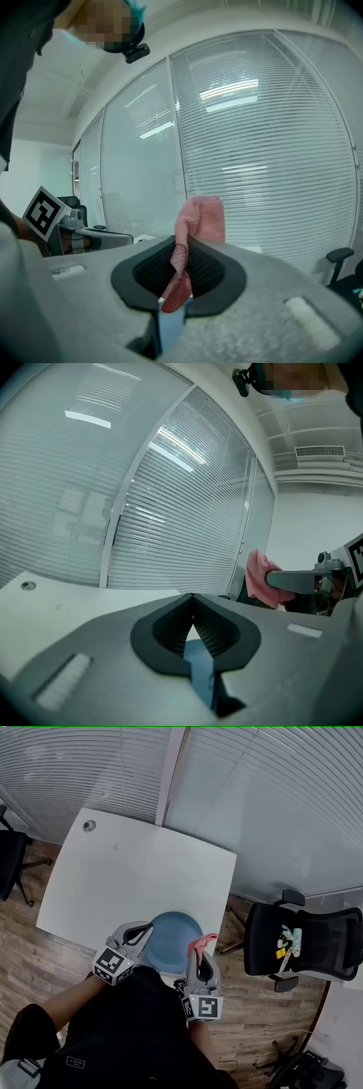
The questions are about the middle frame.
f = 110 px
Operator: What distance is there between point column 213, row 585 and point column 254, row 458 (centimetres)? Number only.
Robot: 174.3
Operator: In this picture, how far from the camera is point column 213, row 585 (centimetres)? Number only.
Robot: 93.4
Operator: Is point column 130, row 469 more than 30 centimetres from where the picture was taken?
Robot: Yep.
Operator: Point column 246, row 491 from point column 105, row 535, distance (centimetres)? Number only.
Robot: 135.4
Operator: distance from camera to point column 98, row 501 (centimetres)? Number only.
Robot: 37.8
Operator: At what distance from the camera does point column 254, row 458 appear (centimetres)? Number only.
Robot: 103.3
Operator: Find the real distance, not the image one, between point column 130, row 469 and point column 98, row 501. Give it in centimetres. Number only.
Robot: 19.9
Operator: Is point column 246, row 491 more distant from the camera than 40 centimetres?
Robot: Yep.
